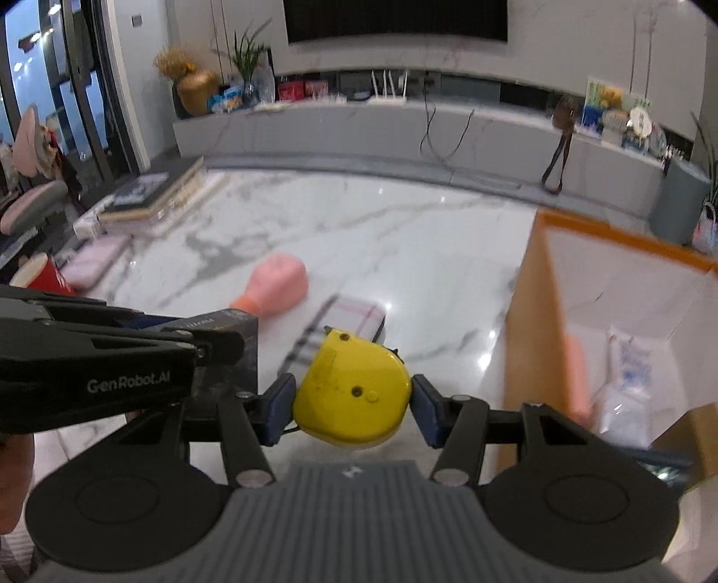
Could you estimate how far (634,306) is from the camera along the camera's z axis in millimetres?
246

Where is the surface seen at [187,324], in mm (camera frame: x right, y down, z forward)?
(-81, 11, 152)

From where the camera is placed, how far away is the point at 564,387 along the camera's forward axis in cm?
12.5

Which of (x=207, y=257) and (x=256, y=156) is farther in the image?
(x=256, y=156)

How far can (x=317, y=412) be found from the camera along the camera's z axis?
130 mm

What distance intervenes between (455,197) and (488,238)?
116 millimetres

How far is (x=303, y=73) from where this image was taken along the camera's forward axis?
1755 mm

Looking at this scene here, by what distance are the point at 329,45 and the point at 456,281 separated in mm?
1907

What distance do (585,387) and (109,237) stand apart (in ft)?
2.288

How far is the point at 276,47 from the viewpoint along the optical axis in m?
1.629

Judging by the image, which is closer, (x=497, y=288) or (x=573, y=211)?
(x=497, y=288)

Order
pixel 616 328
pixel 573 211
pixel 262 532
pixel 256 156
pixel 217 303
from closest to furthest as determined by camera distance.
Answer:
1. pixel 262 532
2. pixel 616 328
3. pixel 217 303
4. pixel 573 211
5. pixel 256 156

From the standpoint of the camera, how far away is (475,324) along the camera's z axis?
0.308 m

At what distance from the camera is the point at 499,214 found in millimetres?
453

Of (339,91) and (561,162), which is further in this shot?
(339,91)

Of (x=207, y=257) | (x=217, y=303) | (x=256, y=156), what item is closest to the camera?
(x=217, y=303)

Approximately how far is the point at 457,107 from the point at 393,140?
38.3 cm

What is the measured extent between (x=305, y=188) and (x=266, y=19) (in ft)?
6.169

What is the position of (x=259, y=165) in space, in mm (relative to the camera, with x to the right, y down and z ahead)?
(-552, -806, 1821)

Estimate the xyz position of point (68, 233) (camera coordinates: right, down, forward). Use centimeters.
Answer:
(-154.6, -37.2, 130.9)

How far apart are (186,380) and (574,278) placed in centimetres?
30.0

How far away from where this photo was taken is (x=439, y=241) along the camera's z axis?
0.408m

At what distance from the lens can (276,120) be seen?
1.762 meters
